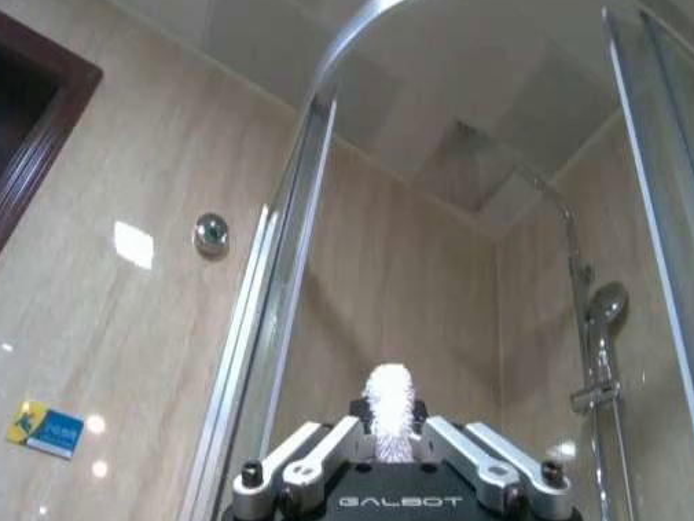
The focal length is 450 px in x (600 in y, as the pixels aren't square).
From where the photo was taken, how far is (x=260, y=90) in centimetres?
152.4

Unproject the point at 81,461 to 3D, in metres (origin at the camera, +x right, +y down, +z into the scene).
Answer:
(-0.544, 0.309, 0.929)

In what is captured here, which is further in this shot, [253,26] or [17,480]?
[253,26]

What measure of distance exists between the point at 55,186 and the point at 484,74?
3.898 ft

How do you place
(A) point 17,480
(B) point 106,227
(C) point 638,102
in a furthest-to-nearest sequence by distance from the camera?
(B) point 106,227
(A) point 17,480
(C) point 638,102

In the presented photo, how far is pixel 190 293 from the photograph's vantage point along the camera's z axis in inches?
45.77

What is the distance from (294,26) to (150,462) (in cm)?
98.0

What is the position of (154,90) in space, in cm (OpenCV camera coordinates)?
(-58.2, -38.8, 137.3)

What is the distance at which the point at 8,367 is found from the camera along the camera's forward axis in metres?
0.945

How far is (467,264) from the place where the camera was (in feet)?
5.231

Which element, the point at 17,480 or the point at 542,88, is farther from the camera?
the point at 542,88

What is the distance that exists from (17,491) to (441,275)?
47.08 inches

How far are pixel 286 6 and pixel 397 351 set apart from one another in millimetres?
834

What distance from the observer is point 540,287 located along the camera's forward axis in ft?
4.621

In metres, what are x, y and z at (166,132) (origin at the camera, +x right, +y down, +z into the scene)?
(-0.528, -0.283, 1.331)

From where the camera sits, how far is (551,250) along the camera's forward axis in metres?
1.414

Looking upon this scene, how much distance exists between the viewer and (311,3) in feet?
4.289

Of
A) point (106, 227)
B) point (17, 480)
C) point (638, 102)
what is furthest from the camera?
point (106, 227)

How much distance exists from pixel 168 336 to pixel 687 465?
3.777ft

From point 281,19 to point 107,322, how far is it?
800 mm

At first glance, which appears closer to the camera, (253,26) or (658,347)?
(658,347)

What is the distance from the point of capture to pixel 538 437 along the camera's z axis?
122.3cm

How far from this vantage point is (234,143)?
1.411 meters
